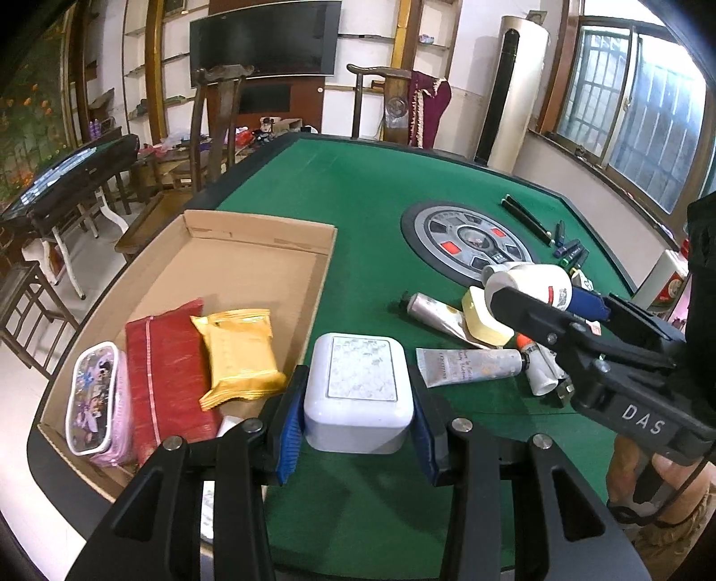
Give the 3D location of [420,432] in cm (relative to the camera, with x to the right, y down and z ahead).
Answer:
(2.1, 4.4, 8.2)

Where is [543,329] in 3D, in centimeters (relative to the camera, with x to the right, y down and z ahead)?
(8.3, 1.3, 10.1)

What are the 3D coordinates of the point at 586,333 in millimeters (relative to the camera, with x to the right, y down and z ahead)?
(92, 13, 82)

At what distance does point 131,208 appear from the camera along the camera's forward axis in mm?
1765

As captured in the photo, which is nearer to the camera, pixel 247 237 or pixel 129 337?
pixel 129 337

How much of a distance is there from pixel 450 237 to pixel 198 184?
2.242 feet

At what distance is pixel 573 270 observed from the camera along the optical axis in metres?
0.35

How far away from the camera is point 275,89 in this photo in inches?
66.68

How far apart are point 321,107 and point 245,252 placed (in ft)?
7.17

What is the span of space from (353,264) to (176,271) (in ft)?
0.68

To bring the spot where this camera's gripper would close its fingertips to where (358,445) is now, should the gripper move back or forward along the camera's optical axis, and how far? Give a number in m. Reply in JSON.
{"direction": "back", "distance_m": 0.038}

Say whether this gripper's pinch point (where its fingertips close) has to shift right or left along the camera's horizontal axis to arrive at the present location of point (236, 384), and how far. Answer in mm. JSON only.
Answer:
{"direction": "left", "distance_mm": 78}

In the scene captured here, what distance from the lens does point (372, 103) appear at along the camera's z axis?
1825 millimetres

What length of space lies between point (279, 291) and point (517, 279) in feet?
0.69

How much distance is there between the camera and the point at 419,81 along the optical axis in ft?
3.01

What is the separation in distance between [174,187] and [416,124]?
1.38 meters

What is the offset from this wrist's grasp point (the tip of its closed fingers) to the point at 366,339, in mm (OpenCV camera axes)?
(4, -19, -15)

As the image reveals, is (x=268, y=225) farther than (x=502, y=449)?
Yes

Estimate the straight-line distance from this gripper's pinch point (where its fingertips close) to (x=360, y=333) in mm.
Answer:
113

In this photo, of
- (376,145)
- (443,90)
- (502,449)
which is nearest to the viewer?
(502,449)

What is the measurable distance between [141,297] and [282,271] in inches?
6.57

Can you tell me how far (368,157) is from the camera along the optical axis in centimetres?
57.4

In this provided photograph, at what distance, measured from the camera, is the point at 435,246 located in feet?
1.14

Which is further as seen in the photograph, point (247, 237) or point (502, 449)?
point (247, 237)

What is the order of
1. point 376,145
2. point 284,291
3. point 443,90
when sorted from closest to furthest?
point 284,291 → point 376,145 → point 443,90

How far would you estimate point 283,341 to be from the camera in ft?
0.74

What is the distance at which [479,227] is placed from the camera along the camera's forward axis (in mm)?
402
